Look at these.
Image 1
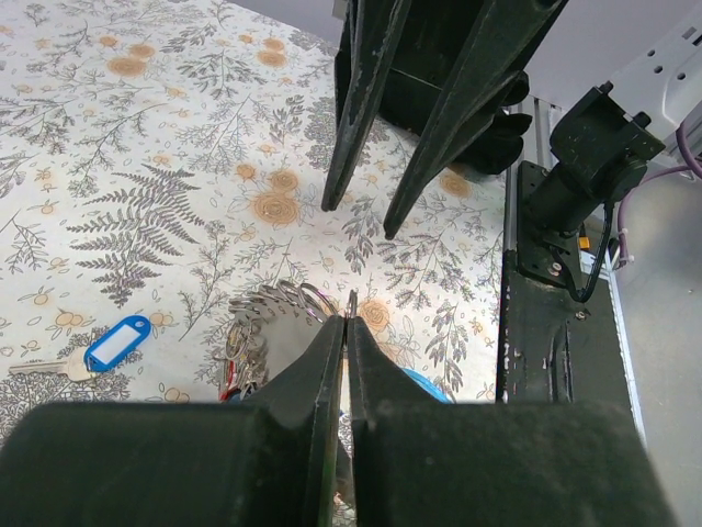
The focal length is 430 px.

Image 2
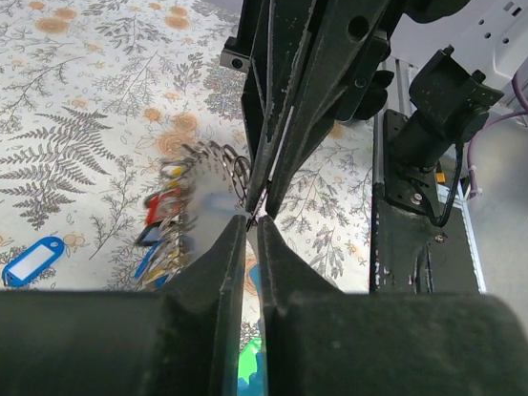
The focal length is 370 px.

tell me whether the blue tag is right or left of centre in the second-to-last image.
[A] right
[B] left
B
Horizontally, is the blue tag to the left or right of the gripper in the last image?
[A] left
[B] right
A
